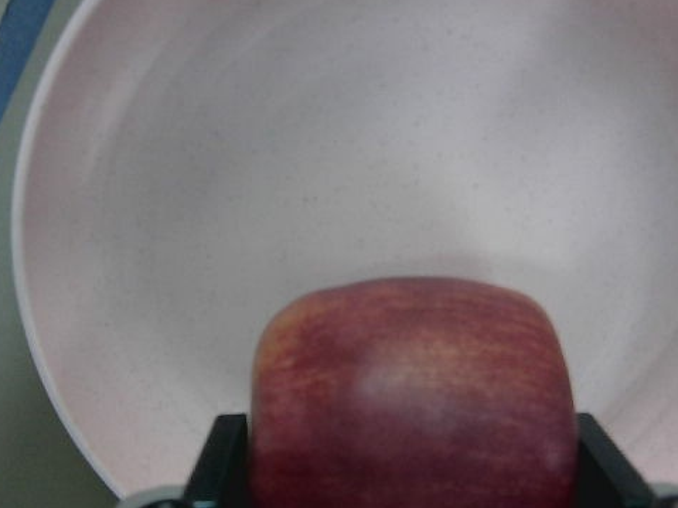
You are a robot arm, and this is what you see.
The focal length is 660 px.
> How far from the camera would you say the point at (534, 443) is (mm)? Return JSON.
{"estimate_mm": 117}
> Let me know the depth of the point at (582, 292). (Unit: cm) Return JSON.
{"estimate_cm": 17.7}
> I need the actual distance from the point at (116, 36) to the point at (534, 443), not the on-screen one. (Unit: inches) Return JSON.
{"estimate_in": 4.8}
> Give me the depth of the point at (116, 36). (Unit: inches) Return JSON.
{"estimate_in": 5.9}
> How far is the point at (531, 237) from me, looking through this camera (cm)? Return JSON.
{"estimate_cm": 17.4}
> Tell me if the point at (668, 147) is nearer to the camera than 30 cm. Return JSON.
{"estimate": true}
